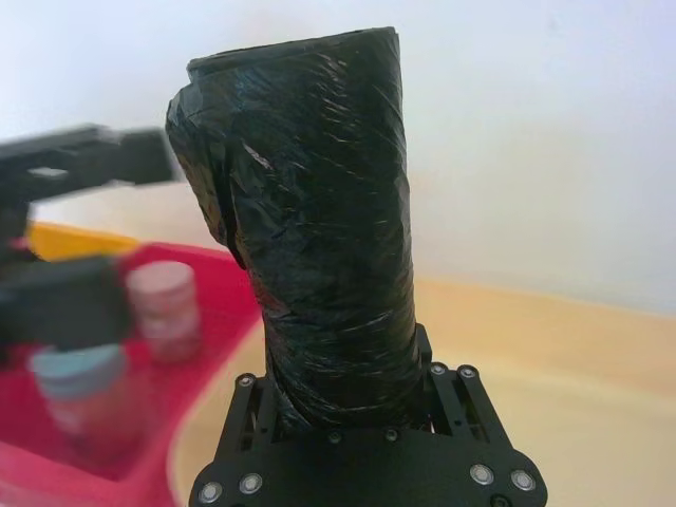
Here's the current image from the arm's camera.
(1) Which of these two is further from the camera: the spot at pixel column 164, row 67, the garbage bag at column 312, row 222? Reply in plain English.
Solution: In terms of distance to the camera, between the spot at pixel column 164, row 67 and the garbage bag at column 312, row 222 the larger belongs to the spot at pixel column 164, row 67.
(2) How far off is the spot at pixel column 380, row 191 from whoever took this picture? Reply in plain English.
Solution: From the viewpoint of this photo, the spot at pixel column 380, row 191 is 96 mm away.
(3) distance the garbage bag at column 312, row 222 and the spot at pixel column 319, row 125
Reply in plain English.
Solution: The segment joining the garbage bag at column 312, row 222 and the spot at pixel column 319, row 125 has a length of 22 mm.
